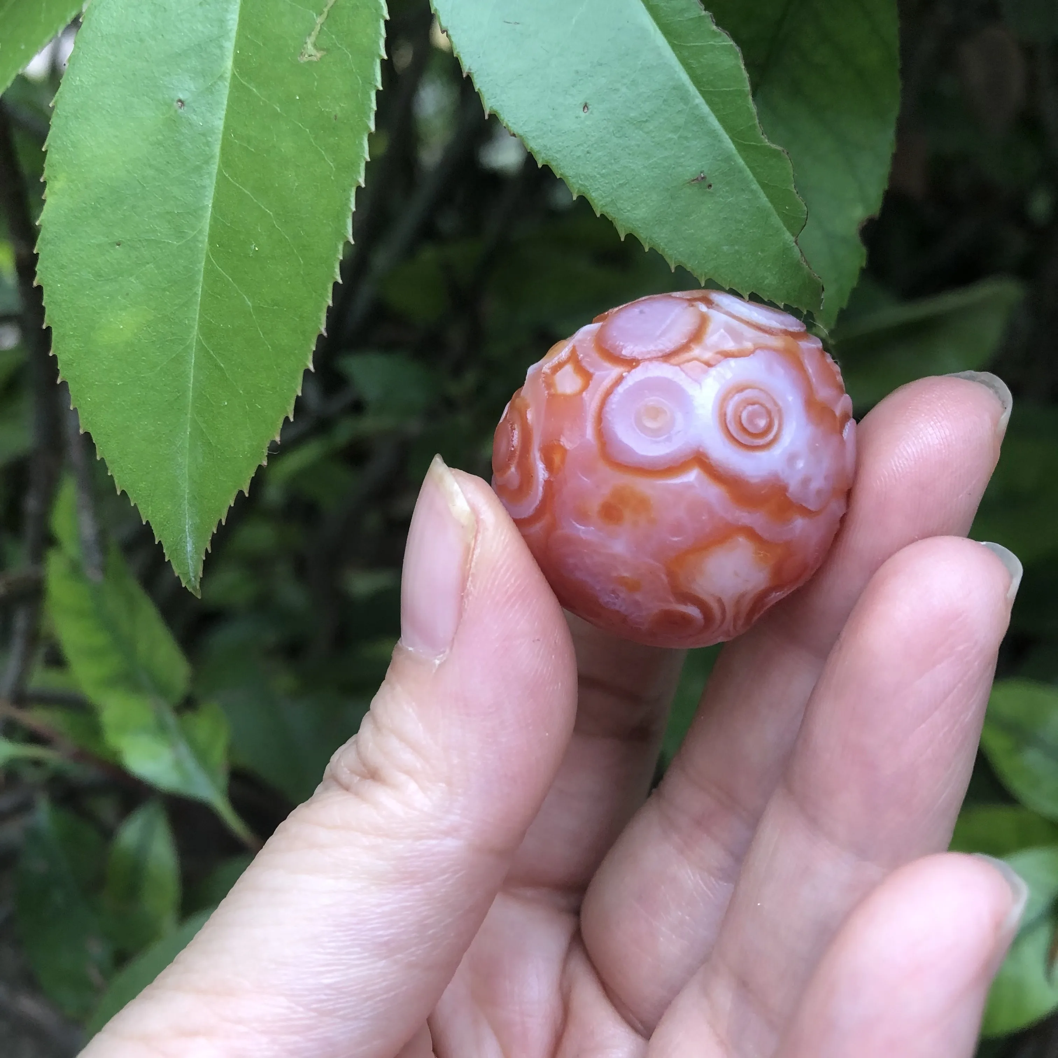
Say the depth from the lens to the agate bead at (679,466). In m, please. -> about 0.118 metres
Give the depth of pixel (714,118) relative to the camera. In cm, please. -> about 10.8 centimetres
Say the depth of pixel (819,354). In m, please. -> about 0.124 metres
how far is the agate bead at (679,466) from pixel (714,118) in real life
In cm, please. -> about 2.6 centimetres
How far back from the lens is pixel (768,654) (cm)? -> about 13.9 centimetres
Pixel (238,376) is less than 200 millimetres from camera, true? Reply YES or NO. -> YES
